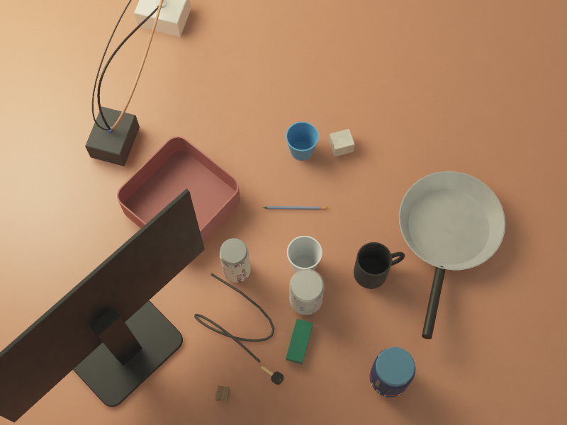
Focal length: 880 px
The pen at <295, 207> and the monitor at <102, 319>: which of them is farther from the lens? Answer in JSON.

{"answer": "pen"}

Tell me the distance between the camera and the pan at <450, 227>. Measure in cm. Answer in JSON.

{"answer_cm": 202}

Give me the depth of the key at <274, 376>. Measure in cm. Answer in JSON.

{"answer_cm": 190}

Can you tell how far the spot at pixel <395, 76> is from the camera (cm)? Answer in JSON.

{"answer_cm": 217}

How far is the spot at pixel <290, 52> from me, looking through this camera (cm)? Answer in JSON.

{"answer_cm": 220}

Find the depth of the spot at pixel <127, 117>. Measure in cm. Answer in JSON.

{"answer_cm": 206}

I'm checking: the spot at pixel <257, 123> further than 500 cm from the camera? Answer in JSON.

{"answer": false}

